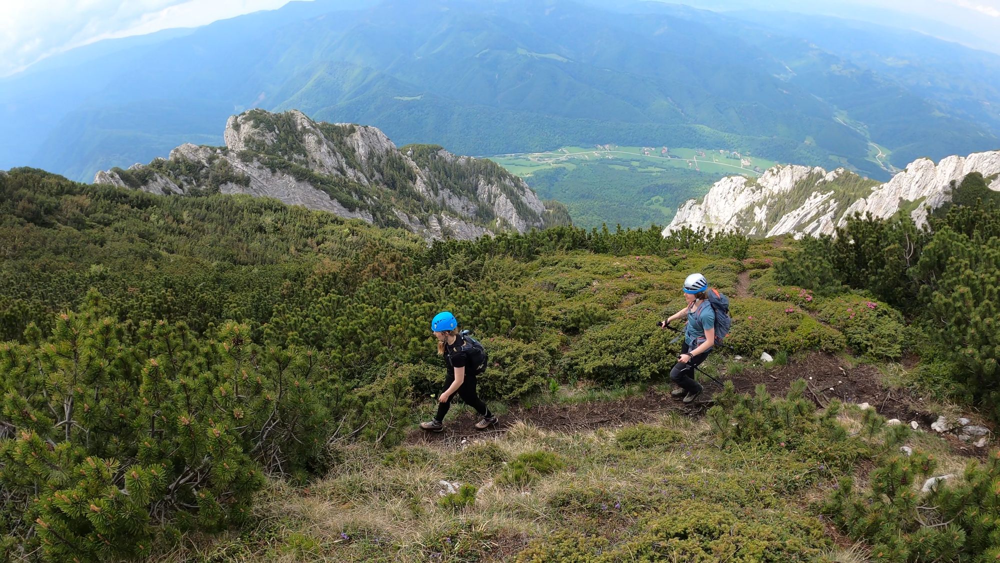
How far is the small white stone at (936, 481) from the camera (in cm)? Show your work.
Edges: (921, 493), (952, 474)
True size ~ 31.6 cm
Size in the image = sqrt((952 - 921)**2 + (493 - 474)**2) = 36 px
Focal length ~ 500 px
Depth = focal length * true size / size in the image = 500 * 31.6 / 36 = 438.9 cm
